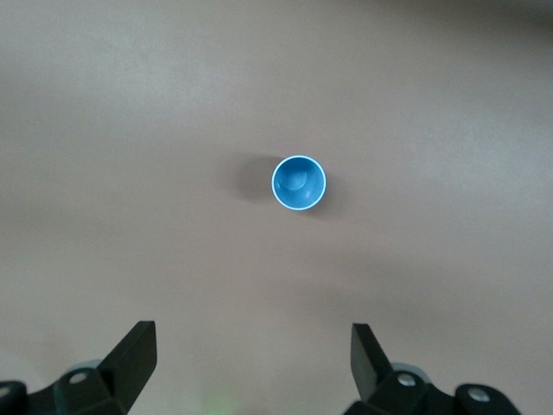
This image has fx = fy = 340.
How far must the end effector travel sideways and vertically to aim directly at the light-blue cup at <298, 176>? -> Getting the TCP in line with the light-blue cup at <298, 176> takes 49 millimeters to the right and 66 millimeters up.
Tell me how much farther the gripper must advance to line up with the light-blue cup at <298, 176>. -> Depth-wise, along the approach, the light-blue cup at <298, 176> lies in front of the fingers by 427 millimeters.
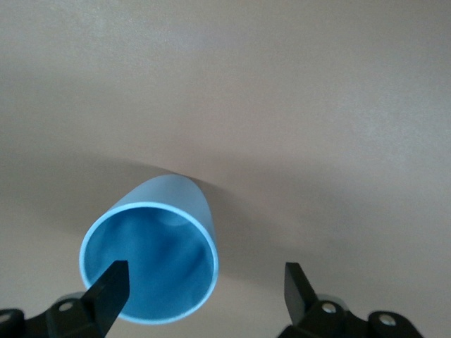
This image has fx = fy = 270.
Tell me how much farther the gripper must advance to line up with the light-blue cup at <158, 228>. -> Depth-wise, along the approach, the light-blue cup at <158, 228> lies in front of the fingers by 87 millimeters.
